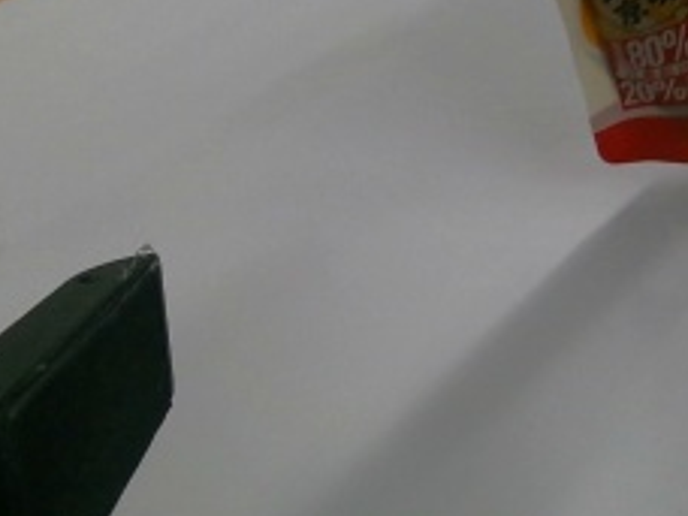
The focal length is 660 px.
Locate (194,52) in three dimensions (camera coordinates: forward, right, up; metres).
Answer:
(0.315, -0.071, 0.098)

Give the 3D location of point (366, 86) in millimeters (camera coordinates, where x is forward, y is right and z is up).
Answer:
(282, 10, 75)

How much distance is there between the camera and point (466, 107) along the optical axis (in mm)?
264

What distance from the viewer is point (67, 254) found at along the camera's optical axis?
0.246m

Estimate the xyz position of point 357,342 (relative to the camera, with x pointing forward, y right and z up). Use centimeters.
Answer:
(20.6, 0.5, -2.6)

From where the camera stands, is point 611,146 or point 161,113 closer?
point 611,146

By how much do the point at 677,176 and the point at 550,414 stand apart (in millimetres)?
105

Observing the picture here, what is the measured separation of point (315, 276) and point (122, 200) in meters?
0.089

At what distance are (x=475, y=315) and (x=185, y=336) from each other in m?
0.094

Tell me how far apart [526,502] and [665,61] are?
0.121m

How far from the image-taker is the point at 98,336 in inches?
3.00

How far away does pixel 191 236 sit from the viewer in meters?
0.243

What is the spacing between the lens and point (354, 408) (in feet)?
0.631

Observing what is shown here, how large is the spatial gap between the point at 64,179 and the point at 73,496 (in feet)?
0.737

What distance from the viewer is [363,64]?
0.956ft

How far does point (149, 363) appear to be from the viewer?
87 millimetres

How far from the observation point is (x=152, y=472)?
0.190 m

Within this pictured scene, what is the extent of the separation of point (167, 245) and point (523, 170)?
5.26 inches

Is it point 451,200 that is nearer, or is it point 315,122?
point 451,200

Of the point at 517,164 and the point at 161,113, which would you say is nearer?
the point at 517,164

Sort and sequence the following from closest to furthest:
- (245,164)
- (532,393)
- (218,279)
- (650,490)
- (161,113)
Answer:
(650,490) → (532,393) → (218,279) → (245,164) → (161,113)

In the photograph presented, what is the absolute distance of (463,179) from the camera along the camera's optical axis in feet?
0.790

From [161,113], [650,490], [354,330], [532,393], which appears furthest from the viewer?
[161,113]
